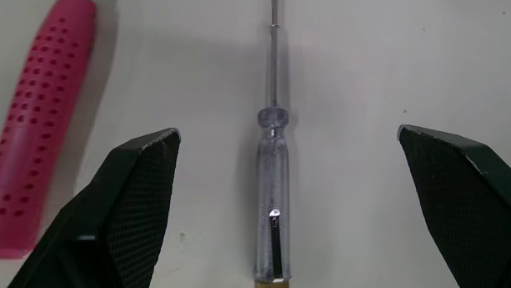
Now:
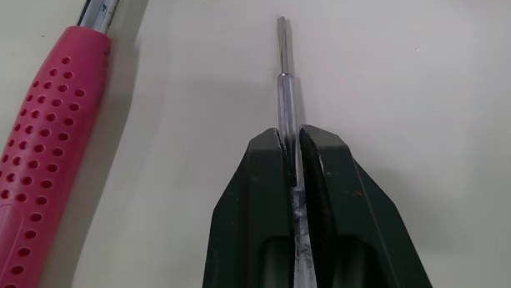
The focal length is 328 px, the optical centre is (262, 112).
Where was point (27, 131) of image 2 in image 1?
[35, 72]
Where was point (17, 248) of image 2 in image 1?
[32, 157]
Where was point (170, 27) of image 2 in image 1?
out of view
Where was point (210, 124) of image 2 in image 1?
[178, 68]
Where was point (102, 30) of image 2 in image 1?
out of view
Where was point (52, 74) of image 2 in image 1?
[52, 30]
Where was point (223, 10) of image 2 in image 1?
out of view
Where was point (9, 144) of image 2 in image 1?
[21, 83]
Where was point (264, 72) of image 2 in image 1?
[219, 29]
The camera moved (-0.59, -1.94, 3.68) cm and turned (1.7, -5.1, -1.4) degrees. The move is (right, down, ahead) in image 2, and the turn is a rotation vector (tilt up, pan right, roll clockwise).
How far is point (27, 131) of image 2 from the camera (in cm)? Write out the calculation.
In image 1: (35, 72)
Lens distortion: small
With the camera's turn undone = (35, 72) rotated by (-1.7, 5.1, 1.4) degrees = (77, 79)
Disparity in y = 79 - 131 = -52 px
Pixels from centre = 79 - 112 = -33 px
Depth = (focal length * move down - pixels from centre * move ahead) / disparity = (328 * (-1.94) - (-33) * 3.68) / (-52) = (-636.32 - (-121.44)) / (-52) = -514.88 / (-52) = 9.9 cm
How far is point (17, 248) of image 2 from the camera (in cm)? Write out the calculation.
In image 1: (32, 157)
Lens distortion: small
With the camera's turn undone = (32, 157) rotated by (-1.7, 5.1, 1.4) degrees = (71, 159)
Disparity in y = 159 - 248 = -89 px
Pixels from centre = 159 - 112 = 47 px
Depth = (focal length * move down - pixels from centre * move ahead) / disparity = (328 * (-1.94) - 47 * 3.68) / (-89) = (-636.32 - 172.96) / (-89) = -809.28 / (-89) = 9.1 cm
